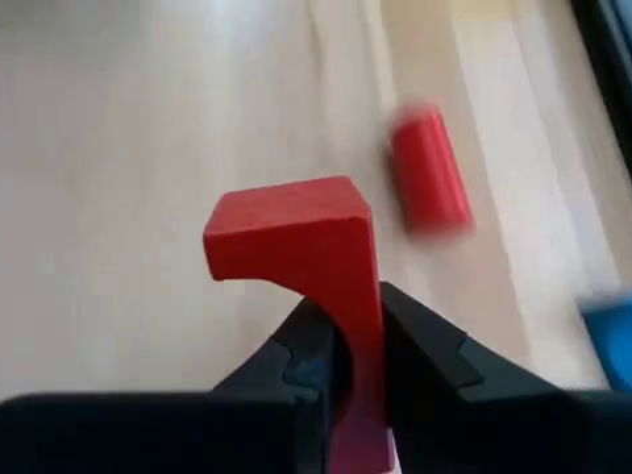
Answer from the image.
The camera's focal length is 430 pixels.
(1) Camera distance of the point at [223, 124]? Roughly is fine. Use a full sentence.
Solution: In camera coordinates, the point at [223, 124] has a depth of 22 centimetres.
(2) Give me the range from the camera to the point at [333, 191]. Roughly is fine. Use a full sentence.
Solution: The point at [333, 191] is at a depth of 9 centimetres.
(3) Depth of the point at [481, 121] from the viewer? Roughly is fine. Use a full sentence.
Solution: In camera coordinates, the point at [481, 121] has a depth of 26 centimetres.
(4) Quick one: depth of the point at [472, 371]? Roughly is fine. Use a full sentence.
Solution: The distance from the camera to the point at [472, 371] is 6 centimetres.
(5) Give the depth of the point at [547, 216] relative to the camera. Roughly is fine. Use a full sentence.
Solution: The point at [547, 216] appears at a camera distance of 25 centimetres.
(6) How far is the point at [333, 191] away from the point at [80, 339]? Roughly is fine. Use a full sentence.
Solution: As the crow flies, the point at [333, 191] to the point at [80, 339] is 14 centimetres.
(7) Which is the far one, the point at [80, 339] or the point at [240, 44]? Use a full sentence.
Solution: Between the point at [80, 339] and the point at [240, 44], the one lying at greater depth is the point at [240, 44].
